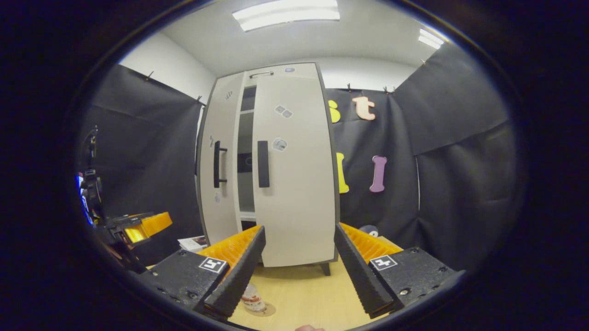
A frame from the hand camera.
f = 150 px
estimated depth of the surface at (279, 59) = 133 centimetres.
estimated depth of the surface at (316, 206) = 47 centimetres.
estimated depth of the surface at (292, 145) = 49 centimetres.
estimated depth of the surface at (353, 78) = 113 centimetres.
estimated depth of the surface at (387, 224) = 96 centimetres.
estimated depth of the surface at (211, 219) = 47 centimetres.
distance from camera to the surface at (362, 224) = 100 centimetres.
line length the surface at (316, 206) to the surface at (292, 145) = 25 centimetres.
